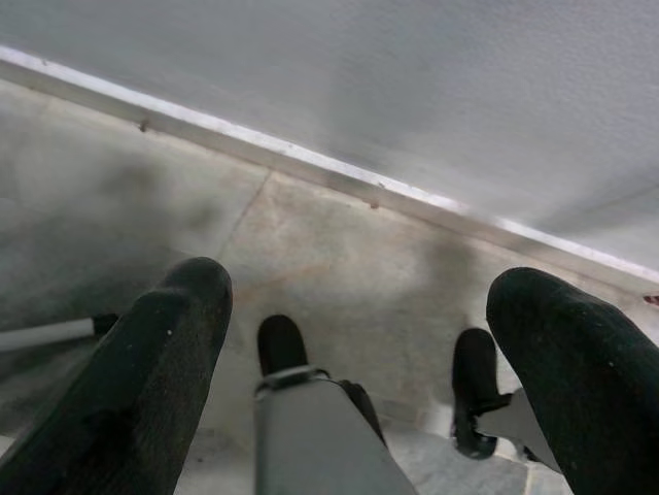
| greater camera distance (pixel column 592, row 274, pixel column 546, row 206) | pixel column 592, row 274 |
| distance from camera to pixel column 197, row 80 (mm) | 471 |
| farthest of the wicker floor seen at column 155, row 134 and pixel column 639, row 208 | not in view |
